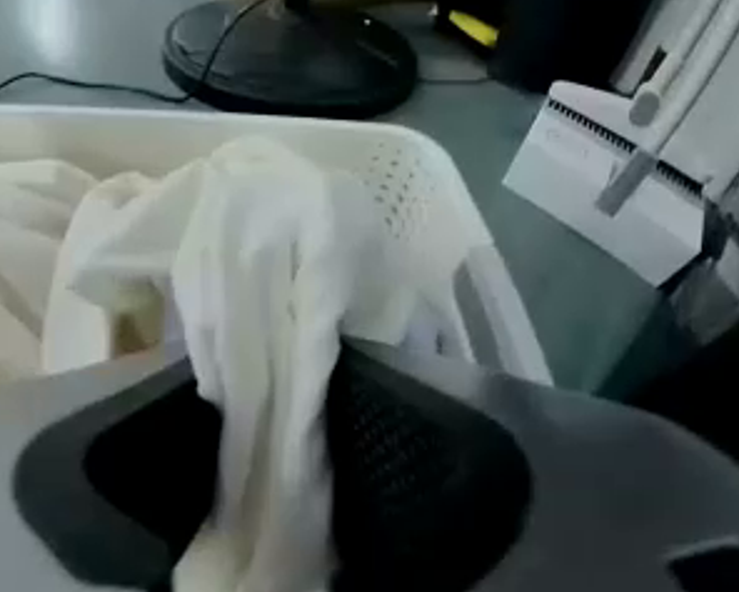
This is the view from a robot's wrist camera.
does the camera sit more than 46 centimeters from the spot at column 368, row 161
no
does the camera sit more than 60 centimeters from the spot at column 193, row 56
no
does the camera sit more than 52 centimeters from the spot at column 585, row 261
no
